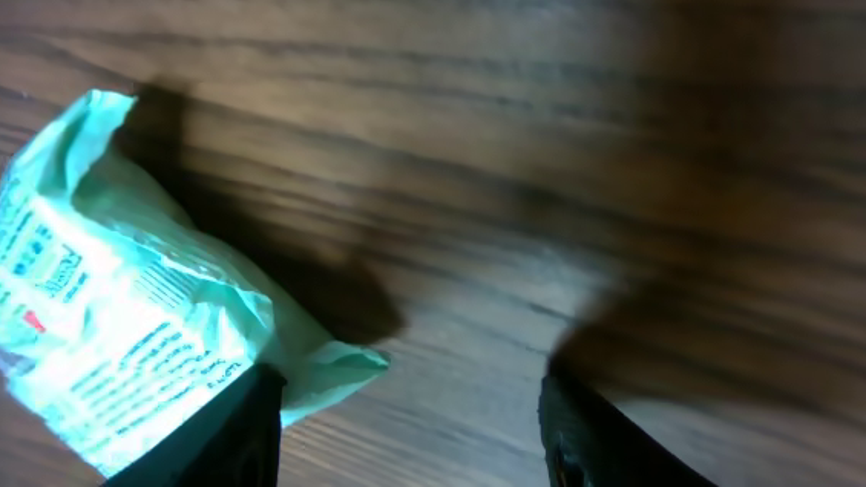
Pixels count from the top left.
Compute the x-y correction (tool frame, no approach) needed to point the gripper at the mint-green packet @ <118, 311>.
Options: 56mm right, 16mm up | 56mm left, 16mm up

56mm left, 16mm up

